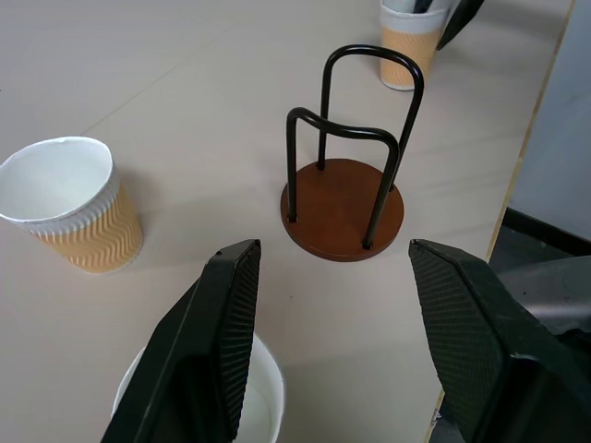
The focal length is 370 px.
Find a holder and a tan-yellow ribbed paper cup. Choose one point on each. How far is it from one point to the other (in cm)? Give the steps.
Holder: at (327, 197), depth ~ 31.6 cm
Tan-yellow ribbed paper cup: at (62, 193), depth ~ 26.1 cm
Gap in the image plane ~ 19.6 cm
Depth gap = 31.6 - 26.1 = 5.5 cm
Total distance = sqrt(gap in the image plane**2 + depth gap**2) = sqrt(19.6**2 + 5.5**2) = 20.4 cm
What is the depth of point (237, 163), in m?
0.35
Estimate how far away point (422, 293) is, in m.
0.10
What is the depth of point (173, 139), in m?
0.37
